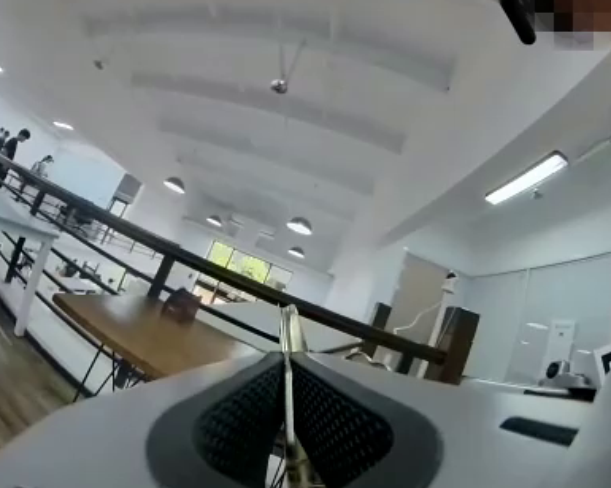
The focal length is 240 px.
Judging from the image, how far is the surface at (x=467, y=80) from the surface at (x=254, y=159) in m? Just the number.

4.53

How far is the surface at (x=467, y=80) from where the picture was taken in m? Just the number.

1.74

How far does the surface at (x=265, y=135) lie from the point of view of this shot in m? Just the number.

4.55

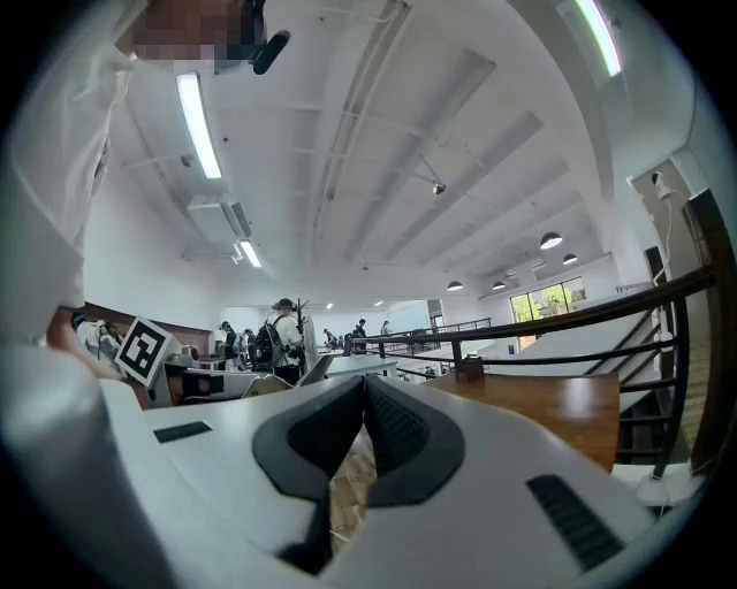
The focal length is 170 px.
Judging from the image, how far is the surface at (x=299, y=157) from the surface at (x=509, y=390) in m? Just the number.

3.33

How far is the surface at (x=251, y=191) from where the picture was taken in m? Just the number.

2.43

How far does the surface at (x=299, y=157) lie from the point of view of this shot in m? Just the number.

2.09

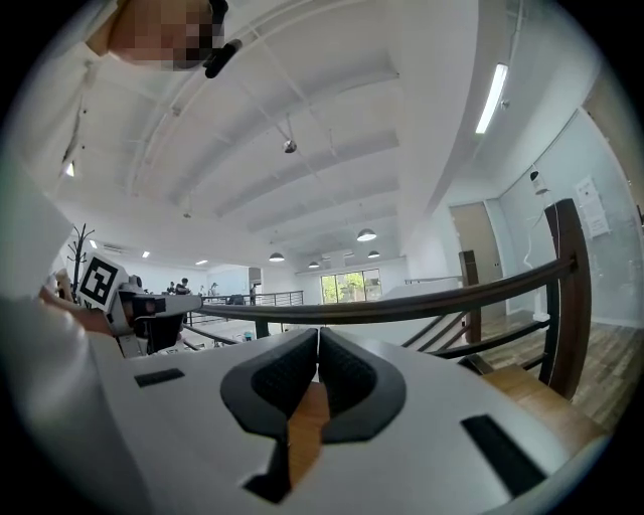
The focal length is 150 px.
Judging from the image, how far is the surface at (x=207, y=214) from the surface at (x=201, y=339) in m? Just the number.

4.02

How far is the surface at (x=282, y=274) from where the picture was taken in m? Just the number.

6.20

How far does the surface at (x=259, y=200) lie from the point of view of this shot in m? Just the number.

4.14

